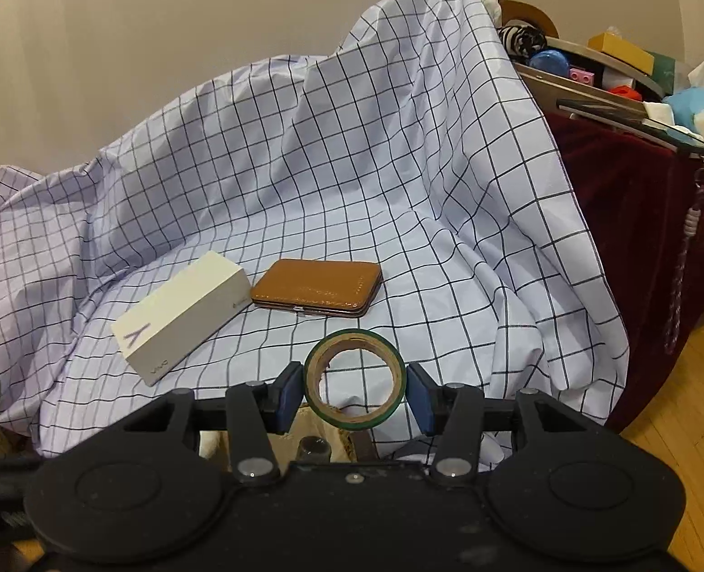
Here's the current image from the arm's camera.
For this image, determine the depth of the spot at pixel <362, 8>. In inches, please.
16.7 inches from the camera.
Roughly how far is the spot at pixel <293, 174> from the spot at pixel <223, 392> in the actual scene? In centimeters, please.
The distance is about 35.6 centimeters.
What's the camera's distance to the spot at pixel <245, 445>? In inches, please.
Somewhere near 2.4 inches.
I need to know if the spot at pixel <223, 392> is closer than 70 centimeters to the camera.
Yes.
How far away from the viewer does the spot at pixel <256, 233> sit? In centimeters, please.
The camera is 53.5 centimeters from the spot at pixel <256, 233>.
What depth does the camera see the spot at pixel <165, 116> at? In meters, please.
The camera is 0.451 meters from the spot at pixel <165, 116>.
